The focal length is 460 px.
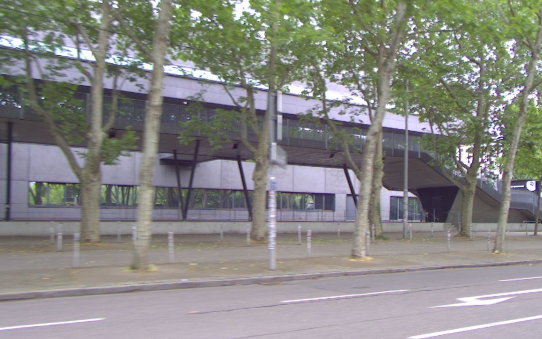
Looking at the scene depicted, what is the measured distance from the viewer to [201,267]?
11905 mm

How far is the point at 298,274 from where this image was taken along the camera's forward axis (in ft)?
38.6

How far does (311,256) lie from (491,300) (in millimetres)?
7598

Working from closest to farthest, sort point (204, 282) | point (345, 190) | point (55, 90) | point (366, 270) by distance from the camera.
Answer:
1. point (204, 282)
2. point (366, 270)
3. point (55, 90)
4. point (345, 190)

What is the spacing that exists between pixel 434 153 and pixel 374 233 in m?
9.60

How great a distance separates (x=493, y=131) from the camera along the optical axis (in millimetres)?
26755

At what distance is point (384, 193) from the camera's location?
50.1 m

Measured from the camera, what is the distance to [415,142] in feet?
116

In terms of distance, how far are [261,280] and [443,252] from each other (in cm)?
915

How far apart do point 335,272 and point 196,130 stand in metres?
16.3

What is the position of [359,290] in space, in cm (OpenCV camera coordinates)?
(174, 227, 892)

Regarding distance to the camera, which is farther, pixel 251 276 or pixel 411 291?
pixel 251 276

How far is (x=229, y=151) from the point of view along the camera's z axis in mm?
34524

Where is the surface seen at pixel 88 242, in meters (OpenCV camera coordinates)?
(-6.79, 2.61, 16.94)

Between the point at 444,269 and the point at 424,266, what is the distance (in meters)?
1.43

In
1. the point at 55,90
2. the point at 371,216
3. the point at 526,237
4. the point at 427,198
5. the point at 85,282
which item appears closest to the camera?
the point at 85,282

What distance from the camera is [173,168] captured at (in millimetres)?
38278

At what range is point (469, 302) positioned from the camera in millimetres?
7537

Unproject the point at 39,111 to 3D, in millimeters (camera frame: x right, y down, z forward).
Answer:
(-9212, -2215, 18394)

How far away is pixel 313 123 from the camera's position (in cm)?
3065

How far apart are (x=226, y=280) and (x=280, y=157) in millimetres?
4127

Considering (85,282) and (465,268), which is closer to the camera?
(85,282)

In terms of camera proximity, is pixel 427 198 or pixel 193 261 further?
pixel 427 198
